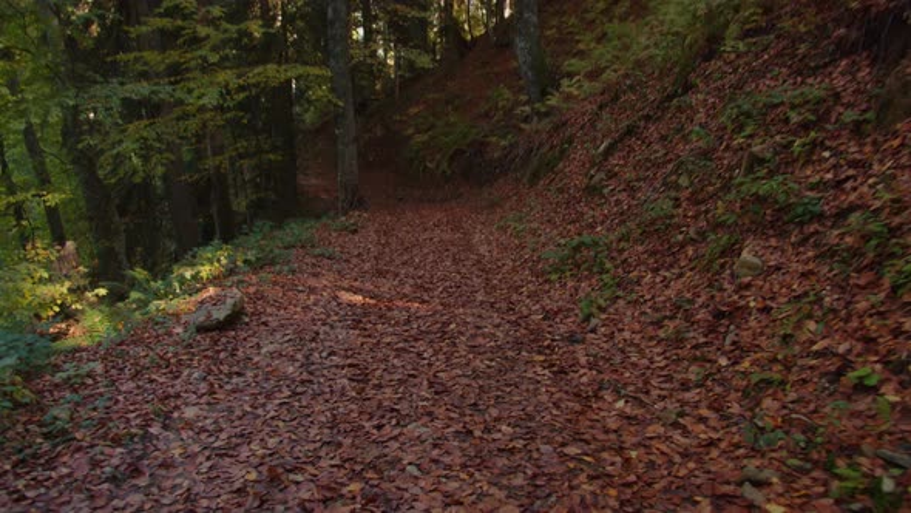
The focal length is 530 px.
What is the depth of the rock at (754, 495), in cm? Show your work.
Edges: (741, 486), (766, 504)
True size ~ 19.7 cm
Apparent size = sqrt((766 - 741)**2 + (504 - 486)**2) = 31 px
Depth = focal length * true size / apparent size = 530 * 19.7 / 31 = 336.8 cm
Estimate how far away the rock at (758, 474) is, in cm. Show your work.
Edges: (741, 472), (777, 479)
True size ~ 24.5 cm
Apparent size = sqrt((777 - 741)**2 + (479 - 472)**2) = 37 px
Depth = focal length * true size / apparent size = 530 * 24.5 / 37 = 350.9 cm
